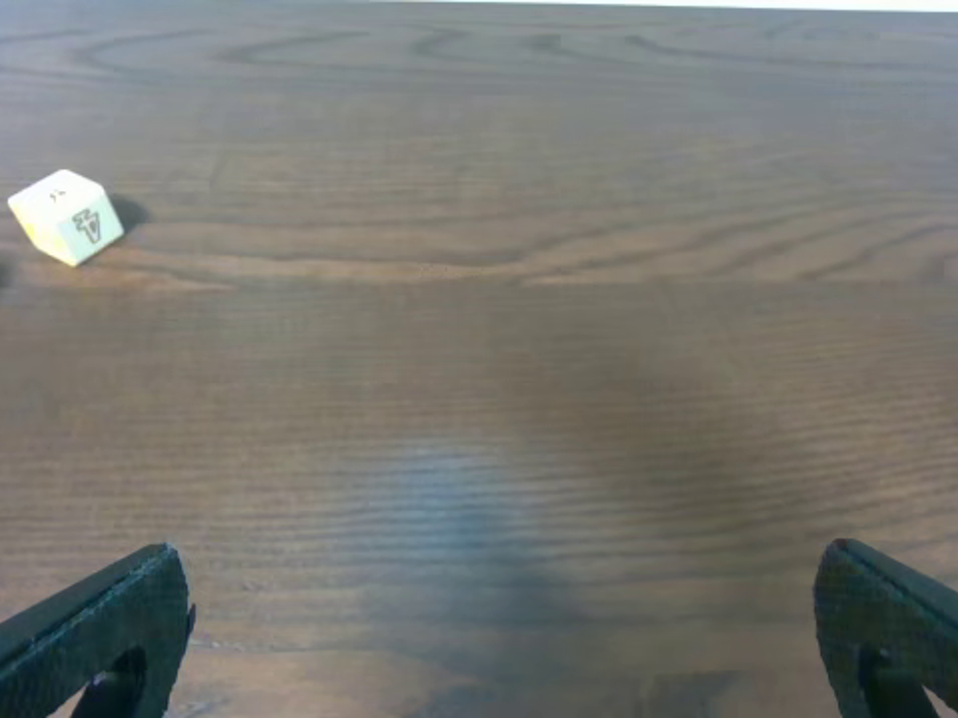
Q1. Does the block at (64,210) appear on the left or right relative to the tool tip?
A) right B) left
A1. B)

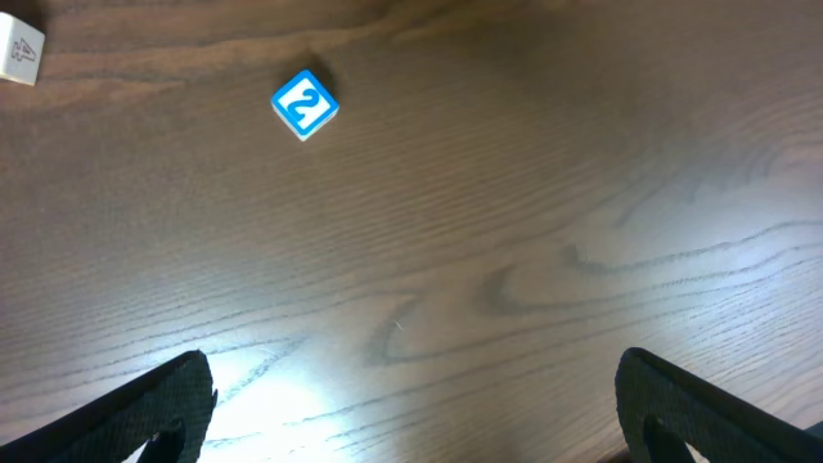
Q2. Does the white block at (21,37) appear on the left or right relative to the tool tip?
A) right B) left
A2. B)

